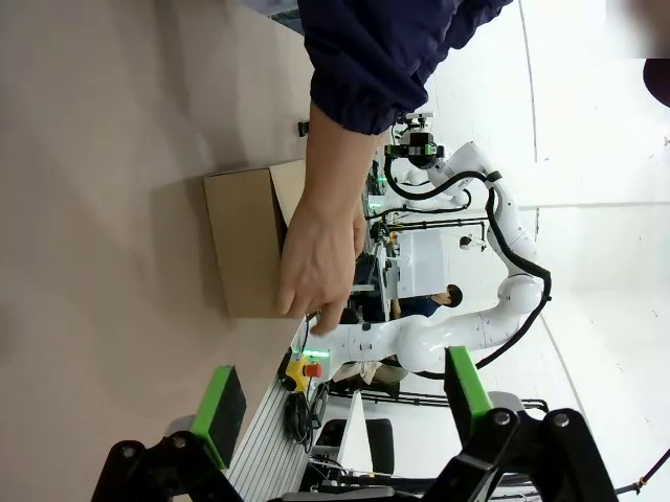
**Where along the depth axis is the box near (245, 246), counting from the camera (cm)? A rough figure will do. Just the number.**
43

**the point at (637, 109) further than 200 centimetres from cam
Write 1 for yes and 0 for no.**
1

**What is the true 3D distance from the box near (245, 246) to the point at (637, 109) (cm)? A rough figure will do. Just the number.**
472

**Identify whichever of the point at (130, 26) and the point at (278, 146) lies farther from the camera.**
point at (278, 146)

**Estimate depth: the point at (568, 246). (in cm) A rough figure will do. Just the number.**
388

